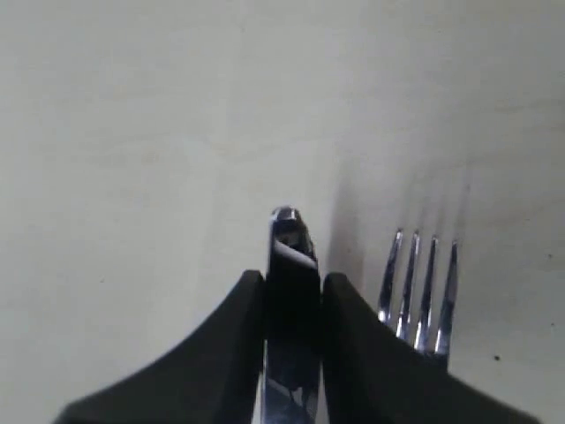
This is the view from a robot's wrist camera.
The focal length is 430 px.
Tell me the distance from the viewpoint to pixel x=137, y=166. 7.5 inches
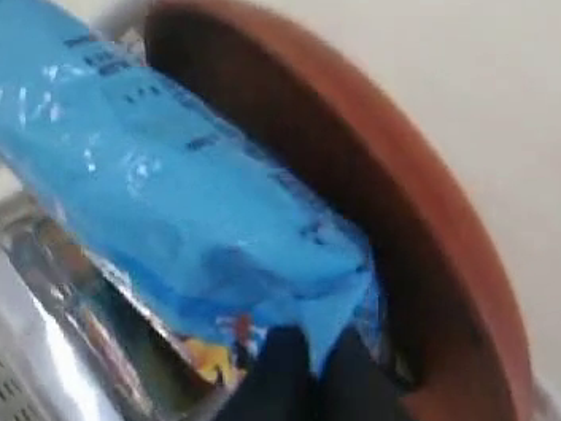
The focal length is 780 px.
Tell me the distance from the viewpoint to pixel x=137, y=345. 9.3 inches
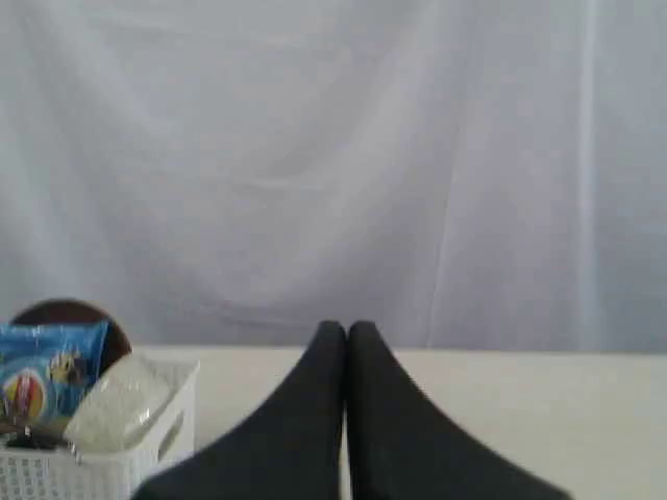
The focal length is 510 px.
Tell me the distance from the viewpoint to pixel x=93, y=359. 18.4 inches
